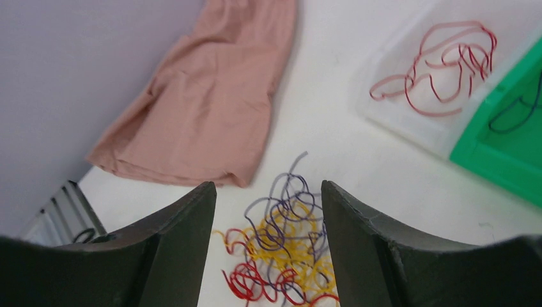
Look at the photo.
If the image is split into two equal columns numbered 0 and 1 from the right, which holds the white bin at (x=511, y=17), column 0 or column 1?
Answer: column 0
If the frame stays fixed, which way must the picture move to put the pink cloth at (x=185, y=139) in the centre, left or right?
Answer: right
